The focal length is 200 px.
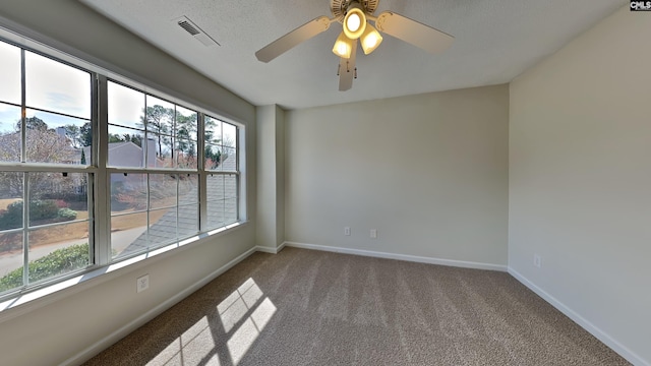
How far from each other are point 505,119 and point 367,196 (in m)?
1.96

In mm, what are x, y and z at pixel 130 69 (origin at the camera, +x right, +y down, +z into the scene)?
(-1542, -898, 1601)

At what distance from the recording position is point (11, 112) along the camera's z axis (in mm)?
1119

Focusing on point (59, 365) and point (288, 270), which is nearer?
point (59, 365)

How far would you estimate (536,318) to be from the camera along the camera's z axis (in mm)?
1738

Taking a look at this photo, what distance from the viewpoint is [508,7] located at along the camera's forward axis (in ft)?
4.49

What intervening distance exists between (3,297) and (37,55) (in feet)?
4.55

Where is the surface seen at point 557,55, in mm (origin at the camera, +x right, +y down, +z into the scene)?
(2126, -1167, 1849)

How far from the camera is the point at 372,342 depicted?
4.96 ft

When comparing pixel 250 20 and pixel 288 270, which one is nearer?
pixel 250 20

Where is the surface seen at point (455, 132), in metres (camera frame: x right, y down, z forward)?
(1.73, -0.67, 2.69)

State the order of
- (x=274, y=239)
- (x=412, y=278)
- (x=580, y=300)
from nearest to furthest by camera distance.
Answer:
(x=580, y=300) < (x=412, y=278) < (x=274, y=239)

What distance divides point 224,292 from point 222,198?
117 cm

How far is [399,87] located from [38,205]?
3318mm

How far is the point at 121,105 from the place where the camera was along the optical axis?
1631 mm

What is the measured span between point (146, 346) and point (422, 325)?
2.11m

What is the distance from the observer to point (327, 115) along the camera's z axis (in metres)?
3.21

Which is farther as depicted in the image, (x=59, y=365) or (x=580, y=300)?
(x=580, y=300)

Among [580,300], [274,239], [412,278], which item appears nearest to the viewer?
[580,300]

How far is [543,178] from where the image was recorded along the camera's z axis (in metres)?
2.04

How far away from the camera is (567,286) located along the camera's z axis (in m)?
1.79

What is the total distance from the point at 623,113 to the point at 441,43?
145 cm

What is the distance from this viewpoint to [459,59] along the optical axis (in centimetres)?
198
